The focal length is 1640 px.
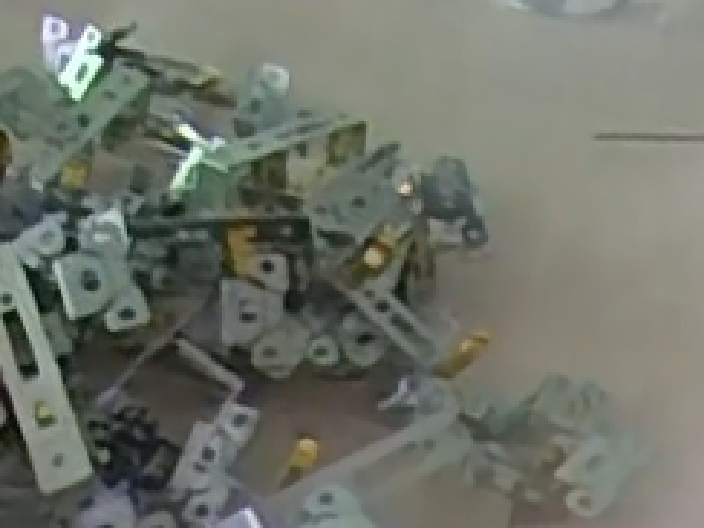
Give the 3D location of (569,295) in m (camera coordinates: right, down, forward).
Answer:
(0.070, 0.010, 0.527)

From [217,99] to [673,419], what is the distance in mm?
231

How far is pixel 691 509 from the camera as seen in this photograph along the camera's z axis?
1.507 feet

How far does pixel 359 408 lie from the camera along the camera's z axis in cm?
49.5

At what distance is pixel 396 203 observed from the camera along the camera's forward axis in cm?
51.3

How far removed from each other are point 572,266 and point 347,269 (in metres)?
0.089

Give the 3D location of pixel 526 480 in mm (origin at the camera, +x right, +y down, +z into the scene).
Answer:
(49, 61, 467)

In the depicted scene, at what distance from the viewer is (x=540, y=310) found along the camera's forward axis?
52.0 centimetres

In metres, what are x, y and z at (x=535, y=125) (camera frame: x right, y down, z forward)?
(0.067, -0.050, 0.596)

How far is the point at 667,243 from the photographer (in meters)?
0.549

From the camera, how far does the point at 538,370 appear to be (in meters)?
0.510

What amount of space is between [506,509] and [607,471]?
36 mm

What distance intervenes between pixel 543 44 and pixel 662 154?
0.092 metres

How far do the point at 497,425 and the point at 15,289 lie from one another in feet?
0.474

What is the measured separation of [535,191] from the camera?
558mm

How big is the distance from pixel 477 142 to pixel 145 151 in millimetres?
120

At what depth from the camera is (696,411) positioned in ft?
1.619

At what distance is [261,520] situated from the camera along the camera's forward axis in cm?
40.1
